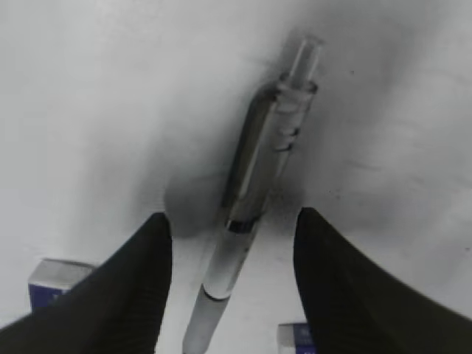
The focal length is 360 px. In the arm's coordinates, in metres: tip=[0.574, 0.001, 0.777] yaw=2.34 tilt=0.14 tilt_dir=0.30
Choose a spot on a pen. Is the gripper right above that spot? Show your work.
Pen: pixel (254, 200)
Spot straight below the gripper: (234, 230)
Error right in the picture: about 0.007 m
Error up in the picture: about 0.013 m
Picture right, in the arm's axes = (cos(yaw), sin(yaw)) = (cos(2.34), sin(2.34)) = (-0.696, 0.718)
Picture up, in the arm's axes = (-sin(yaw), cos(yaw)) = (-0.718, -0.696)
Move = error right * picture right + error up * picture up = 0.007 * (-0.696, 0.718) + 0.013 * (-0.718, -0.696) = (-0.014, -0.004) m
Goal = tip + move = (0.574, 0.001) + (-0.014, -0.004) = (0.560, -0.003) m
Distance to move = sqrt((-0.014)^2 + (-0.004)^2) = 0.015 m
Lined up (within 0.02 m)? 0.015 < 0.02, so yes
